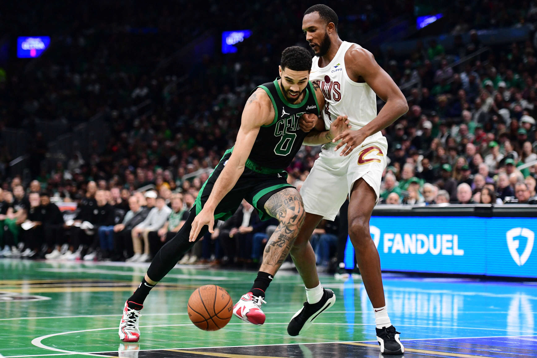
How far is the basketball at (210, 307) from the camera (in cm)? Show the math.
Edge pixels: (210, 284), (210, 331)
Real size ≈ 30.4 cm
Size in the image = 331 - 284 = 47 px
Focal length ≈ 730 px
Distance from the camera = focal length × real size / size in the image = 730 × 30.4 / 47 = 472.2 cm
